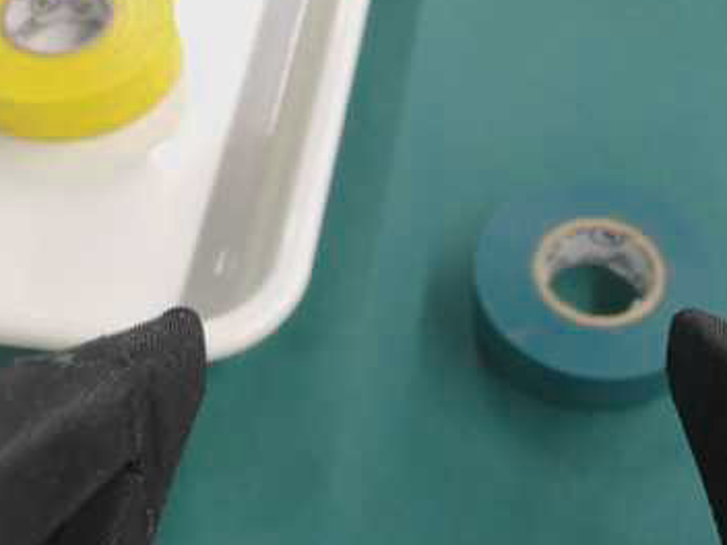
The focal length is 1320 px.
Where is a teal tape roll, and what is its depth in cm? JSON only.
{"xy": [571, 354], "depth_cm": 36.2}
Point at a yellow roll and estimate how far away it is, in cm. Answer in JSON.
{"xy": [60, 48], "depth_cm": 41.9}
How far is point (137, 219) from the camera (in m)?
0.40
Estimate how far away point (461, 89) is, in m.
0.44
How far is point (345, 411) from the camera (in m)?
0.37
